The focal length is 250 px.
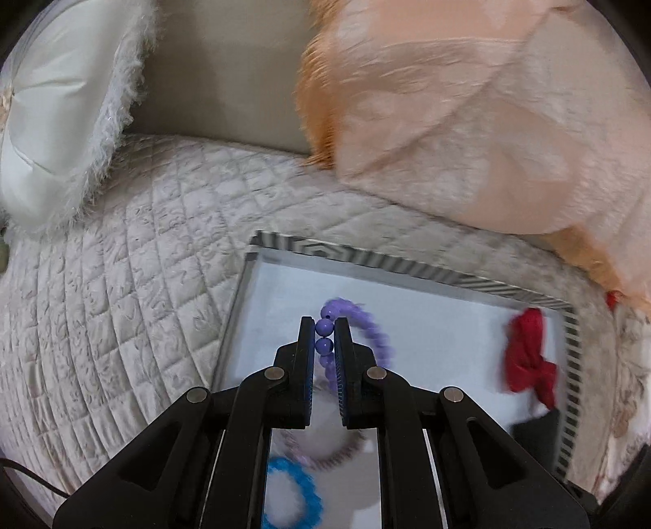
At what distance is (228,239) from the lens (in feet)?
0.630

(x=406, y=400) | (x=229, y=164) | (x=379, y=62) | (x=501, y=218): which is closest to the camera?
(x=406, y=400)

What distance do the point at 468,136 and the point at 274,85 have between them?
19.2cm

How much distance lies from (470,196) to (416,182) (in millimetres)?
56

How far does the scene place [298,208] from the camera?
8.48 inches

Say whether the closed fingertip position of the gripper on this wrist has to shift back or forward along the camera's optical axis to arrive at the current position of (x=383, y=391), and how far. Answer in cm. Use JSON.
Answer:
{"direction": "back", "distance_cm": 6.2}

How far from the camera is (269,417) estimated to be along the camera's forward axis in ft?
0.212

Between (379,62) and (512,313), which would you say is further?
(512,313)

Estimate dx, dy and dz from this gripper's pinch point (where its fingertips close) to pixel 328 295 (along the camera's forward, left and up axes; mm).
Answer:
(45, -5, 15)

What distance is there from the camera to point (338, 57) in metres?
0.119

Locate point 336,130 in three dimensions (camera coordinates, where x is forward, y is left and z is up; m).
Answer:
(0.202, -0.013, 0.122)

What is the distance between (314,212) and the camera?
0.709ft

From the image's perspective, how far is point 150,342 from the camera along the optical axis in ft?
0.486

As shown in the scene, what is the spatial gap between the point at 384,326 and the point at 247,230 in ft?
0.427

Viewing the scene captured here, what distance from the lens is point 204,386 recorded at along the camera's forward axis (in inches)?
5.61

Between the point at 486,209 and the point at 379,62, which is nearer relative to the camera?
the point at 379,62

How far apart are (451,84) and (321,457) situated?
0.269 meters

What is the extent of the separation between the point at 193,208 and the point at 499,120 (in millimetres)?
283

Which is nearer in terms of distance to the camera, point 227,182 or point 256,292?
point 256,292

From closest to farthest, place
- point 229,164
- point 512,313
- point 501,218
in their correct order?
point 512,313 → point 501,218 → point 229,164

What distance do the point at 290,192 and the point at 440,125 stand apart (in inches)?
5.87

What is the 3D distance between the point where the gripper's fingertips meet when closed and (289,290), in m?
0.051

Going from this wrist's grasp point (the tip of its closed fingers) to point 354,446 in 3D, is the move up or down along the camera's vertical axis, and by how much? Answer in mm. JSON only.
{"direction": "down", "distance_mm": 82}

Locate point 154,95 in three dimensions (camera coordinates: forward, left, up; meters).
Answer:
(0.204, 0.208, 0.214)

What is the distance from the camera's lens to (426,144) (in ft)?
0.621

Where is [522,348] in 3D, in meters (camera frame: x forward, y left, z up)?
(0.158, -0.174, -0.070)

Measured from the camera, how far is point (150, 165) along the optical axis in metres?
0.222
